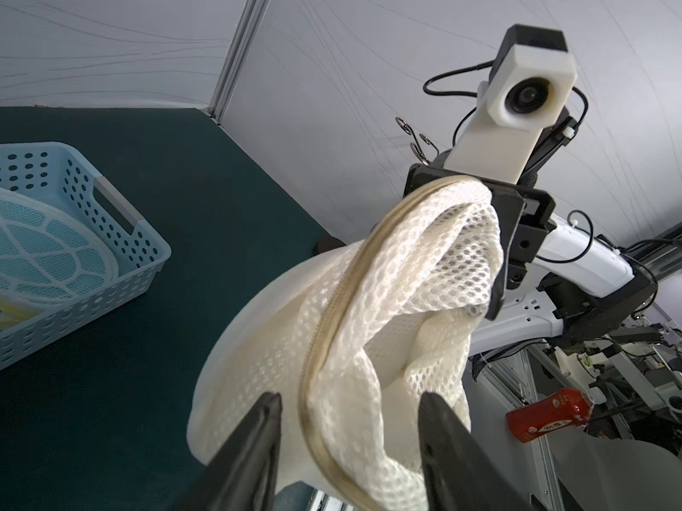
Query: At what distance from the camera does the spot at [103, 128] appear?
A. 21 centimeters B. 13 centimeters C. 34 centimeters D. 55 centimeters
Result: D.
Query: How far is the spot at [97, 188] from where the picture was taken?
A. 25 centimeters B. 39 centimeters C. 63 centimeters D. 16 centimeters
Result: B.
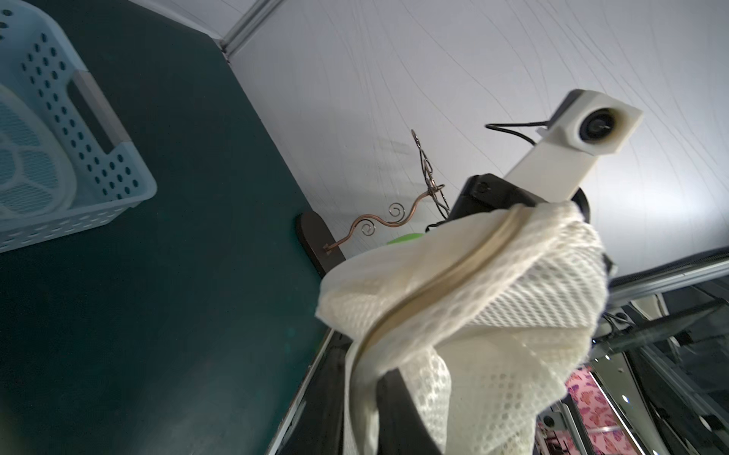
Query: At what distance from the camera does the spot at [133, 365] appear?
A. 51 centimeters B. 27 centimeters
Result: B.
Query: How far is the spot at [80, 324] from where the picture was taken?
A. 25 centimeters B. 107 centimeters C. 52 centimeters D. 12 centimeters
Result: A.
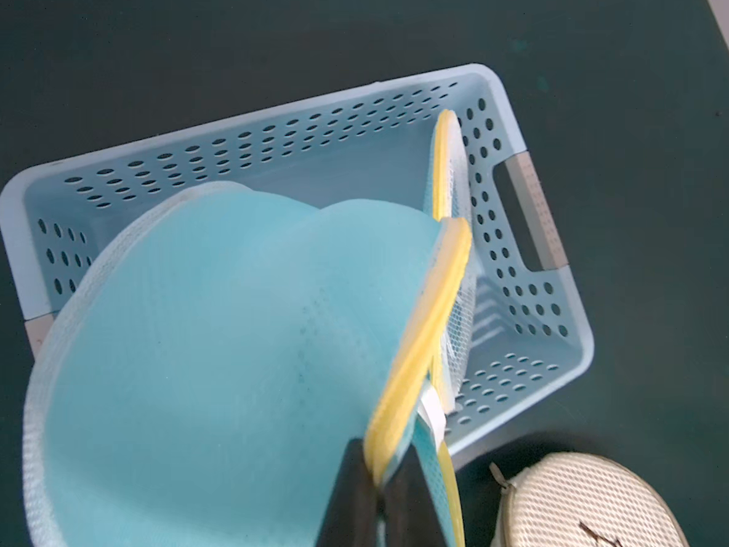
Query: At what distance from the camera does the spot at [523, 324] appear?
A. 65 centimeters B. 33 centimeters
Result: B.
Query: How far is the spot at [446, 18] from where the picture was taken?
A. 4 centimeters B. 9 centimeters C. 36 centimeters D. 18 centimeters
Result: C.
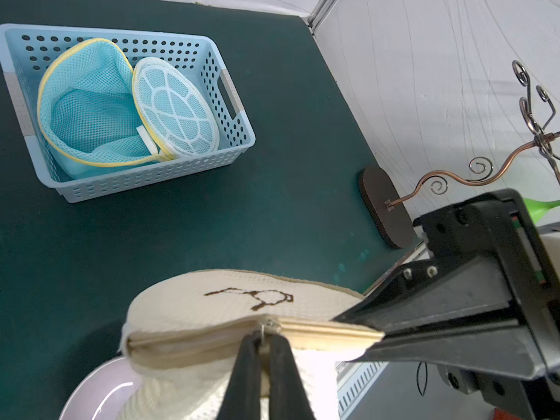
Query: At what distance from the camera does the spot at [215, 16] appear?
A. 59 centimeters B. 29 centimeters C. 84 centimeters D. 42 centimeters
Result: A.
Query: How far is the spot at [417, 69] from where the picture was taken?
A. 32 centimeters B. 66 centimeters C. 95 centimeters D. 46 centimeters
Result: B.
